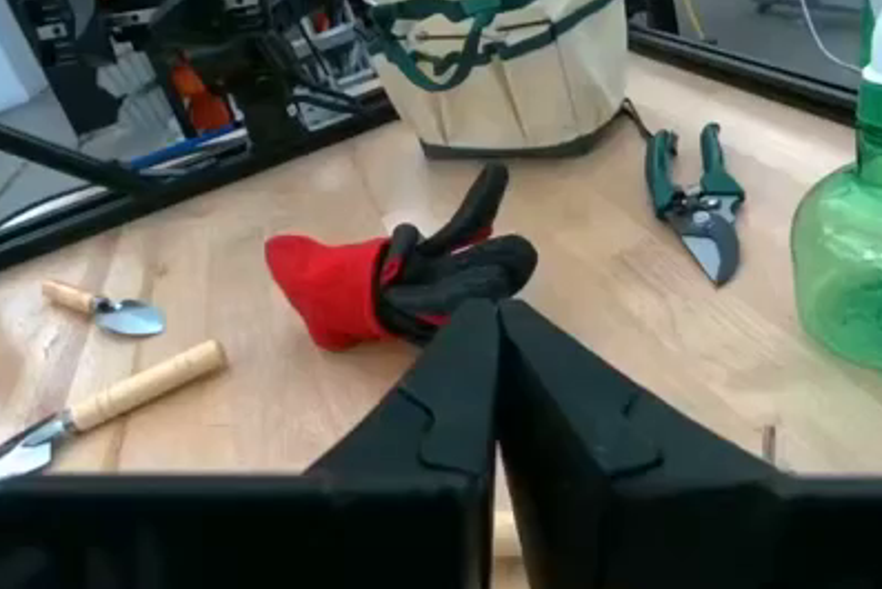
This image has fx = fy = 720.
**Question:** Hey, is the light wooden tool handle seen at (201, 358) within 7 in of your fingertips right now?
**Answer:** No

**Question:** How far must the fingertips go to be at the bag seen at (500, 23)?
**Answer:** 16.5 in, roughly.

